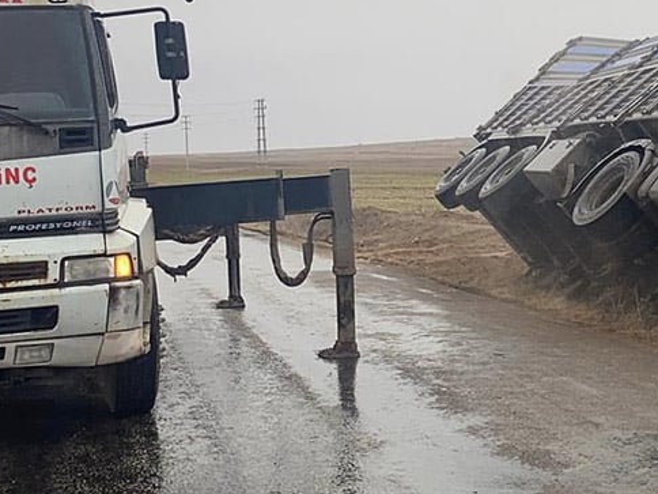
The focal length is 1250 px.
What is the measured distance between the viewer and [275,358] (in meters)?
9.94

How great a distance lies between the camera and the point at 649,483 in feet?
18.7

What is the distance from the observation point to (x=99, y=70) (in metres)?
7.27

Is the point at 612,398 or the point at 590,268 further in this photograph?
the point at 590,268

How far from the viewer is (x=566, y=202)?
40.7 ft

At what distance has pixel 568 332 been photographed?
11.0m

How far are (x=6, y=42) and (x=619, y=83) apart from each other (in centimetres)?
809

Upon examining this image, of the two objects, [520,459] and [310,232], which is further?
[310,232]

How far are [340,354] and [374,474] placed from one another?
12.0 ft

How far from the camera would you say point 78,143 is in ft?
22.6

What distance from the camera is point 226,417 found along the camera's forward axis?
772cm

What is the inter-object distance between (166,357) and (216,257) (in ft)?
34.2

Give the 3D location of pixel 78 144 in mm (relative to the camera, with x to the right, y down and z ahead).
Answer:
(-1334, -551, 6900)

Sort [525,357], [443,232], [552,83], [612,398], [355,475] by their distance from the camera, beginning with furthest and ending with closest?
[443,232]
[552,83]
[525,357]
[612,398]
[355,475]

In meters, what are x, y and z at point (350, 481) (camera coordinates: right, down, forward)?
(0.11, 1.11, 6.04)

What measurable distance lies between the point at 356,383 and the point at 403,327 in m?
2.86

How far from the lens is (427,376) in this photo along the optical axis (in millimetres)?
8839

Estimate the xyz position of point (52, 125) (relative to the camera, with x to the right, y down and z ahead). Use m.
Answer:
(-1.47, -0.65, 6.92)

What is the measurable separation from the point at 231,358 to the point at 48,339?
352 centimetres

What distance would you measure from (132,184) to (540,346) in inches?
139

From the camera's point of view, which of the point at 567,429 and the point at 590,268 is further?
the point at 590,268

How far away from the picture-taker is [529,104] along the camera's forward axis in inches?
647

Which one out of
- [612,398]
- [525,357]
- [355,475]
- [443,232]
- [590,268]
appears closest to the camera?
[355,475]
